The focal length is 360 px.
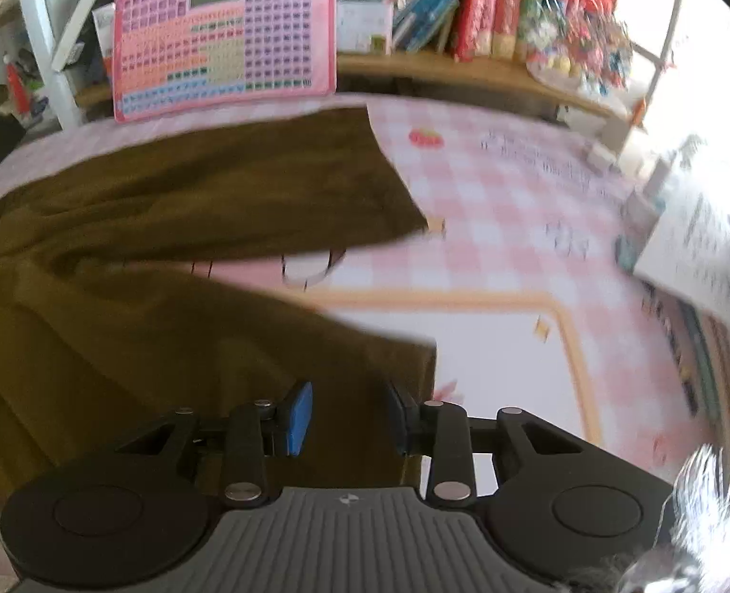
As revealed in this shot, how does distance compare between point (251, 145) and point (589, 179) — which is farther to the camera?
point (589, 179)

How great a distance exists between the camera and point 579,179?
327 mm

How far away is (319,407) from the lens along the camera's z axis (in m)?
0.143

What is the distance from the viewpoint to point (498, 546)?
4.2cm

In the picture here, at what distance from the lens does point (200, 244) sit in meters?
0.221

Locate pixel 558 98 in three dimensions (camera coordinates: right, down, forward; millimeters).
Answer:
(280, -283, 397)

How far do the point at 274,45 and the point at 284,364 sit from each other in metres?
0.402

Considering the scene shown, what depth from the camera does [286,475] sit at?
0.130m

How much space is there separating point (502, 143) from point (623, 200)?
15.7cm

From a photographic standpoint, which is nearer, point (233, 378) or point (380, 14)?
point (233, 378)

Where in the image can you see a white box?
(682, 252)

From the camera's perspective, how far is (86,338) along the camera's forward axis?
0.509 ft

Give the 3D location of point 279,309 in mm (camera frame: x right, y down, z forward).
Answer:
(-38, 6, 158)

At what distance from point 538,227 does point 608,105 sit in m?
0.364

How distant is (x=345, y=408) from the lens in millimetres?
143

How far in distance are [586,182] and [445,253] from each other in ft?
0.744

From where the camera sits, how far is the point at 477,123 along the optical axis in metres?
0.377

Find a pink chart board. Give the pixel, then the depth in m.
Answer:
(225, 47), 0.343 m

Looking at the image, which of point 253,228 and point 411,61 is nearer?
point 253,228
